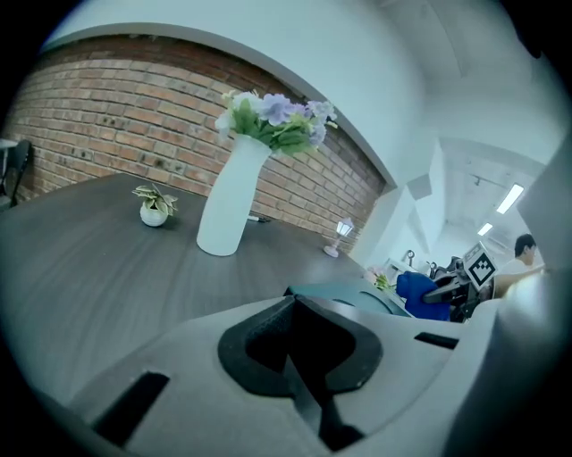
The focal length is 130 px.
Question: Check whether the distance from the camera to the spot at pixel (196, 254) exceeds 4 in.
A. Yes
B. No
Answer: A.

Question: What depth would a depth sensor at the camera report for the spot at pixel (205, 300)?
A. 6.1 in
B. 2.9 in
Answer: A.

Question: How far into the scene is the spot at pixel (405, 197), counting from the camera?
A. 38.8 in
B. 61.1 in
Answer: A.

